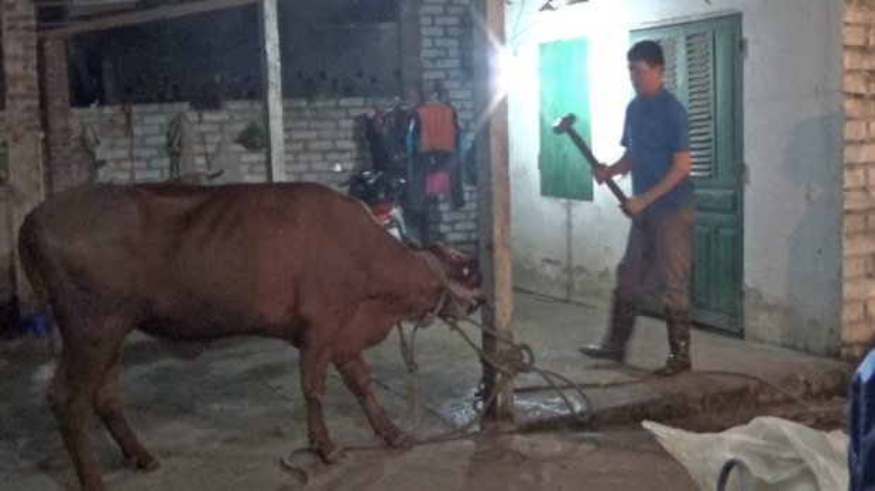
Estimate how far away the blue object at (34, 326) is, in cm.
868.0
